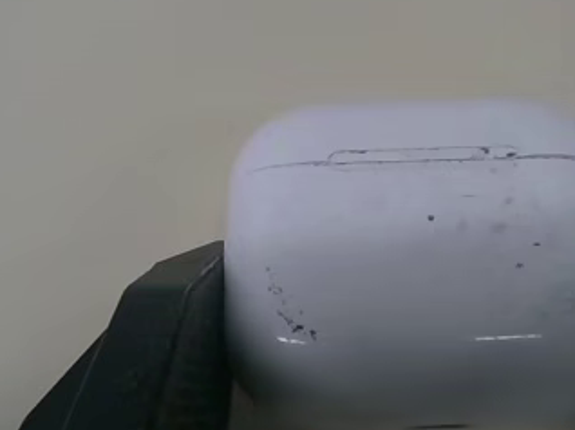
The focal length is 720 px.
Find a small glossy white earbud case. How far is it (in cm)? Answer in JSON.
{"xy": [427, 275], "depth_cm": 7.9}
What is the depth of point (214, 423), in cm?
7.9
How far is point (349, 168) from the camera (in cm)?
8.6
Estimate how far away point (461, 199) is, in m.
0.083
